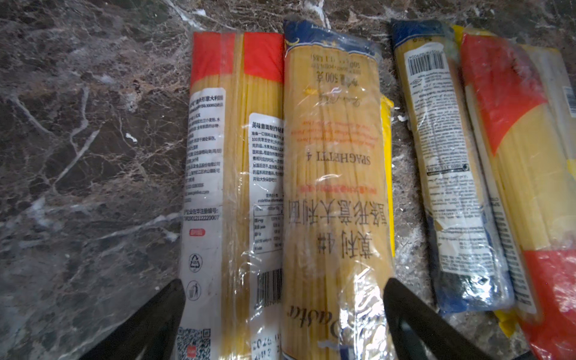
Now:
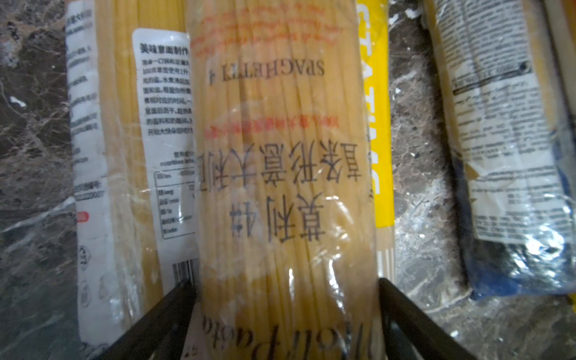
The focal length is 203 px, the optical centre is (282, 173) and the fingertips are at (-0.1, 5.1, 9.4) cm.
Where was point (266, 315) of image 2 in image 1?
[337, 303]
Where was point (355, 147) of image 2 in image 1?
[383, 206]
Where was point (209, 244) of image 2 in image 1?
[299, 258]
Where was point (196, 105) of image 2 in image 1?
[295, 169]
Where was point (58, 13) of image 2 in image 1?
[173, 80]
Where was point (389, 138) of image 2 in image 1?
[391, 198]
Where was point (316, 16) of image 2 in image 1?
[365, 131]
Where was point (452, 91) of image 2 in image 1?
[426, 172]
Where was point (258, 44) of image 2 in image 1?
[336, 143]
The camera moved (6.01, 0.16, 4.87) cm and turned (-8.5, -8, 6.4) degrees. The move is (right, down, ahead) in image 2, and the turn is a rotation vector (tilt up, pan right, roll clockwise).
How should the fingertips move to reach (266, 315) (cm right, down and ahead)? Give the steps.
Same point in image 1: (337, 303)
Lens distortion: small
With the camera's turn undone = (337, 303) rotated by (8.5, 8, -6.4) degrees = (376, 261)
Parallax in x = 376 − 266 = 110 px
Pixels from centre = 376 − 282 = 94 px
Depth = (focal length × move right − pixels from centre × move ahead) / parallax = (203 × 6.01 − 94 × 4.87) / 110 = (1220.03 − 457.78) / 110 = 762.25 / 110 = 6.9 cm
Right of the camera ≈ -0.5 cm
Down from the camera ≈ 4.5 cm
From the fingertips = (right, down, depth) − fingertips = (-0.5, 4.5, 6.9) − (-0.1, 5.1, 9.4) = (-0.4, -0.6, -2.5) cm
Would closing now pinch that exact spot? maybe
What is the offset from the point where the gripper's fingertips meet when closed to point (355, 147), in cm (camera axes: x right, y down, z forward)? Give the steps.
Same point in image 1: (383, 206)
Lens distortion: small
With the camera's turn undone = (383, 206) rotated by (8.5, 8, -6.4) degrees = (422, 163)
Parallax in x = 422 − 355 = 67 px
Pixels from centre = 422 − 282 = 140 px
Depth = (focal length × move right − pixels from centre × move ahead) / parallax = (203 × 6.01 − 140 × 4.87) / 67 = (1220.03 − 681.8) / 67 = 538.23 / 67 = 8.0 cm
Right of the camera = (x − centre x) × depth / focal length = (355 − 282) × 8.0 / 203 = 2.9 cm
Down from the camera = (y − centre y) × depth / focal length = (147 − 173) × 8.0 / 203 = -1.0 cm
From the fingertips = (right, down, depth) − fingertips = (2.9, -1.0, 8.0) − (-0.1, 5.1, 9.4) = (3.0, -6.1, -1.4) cm
Would closing now pinch that exact spot? no
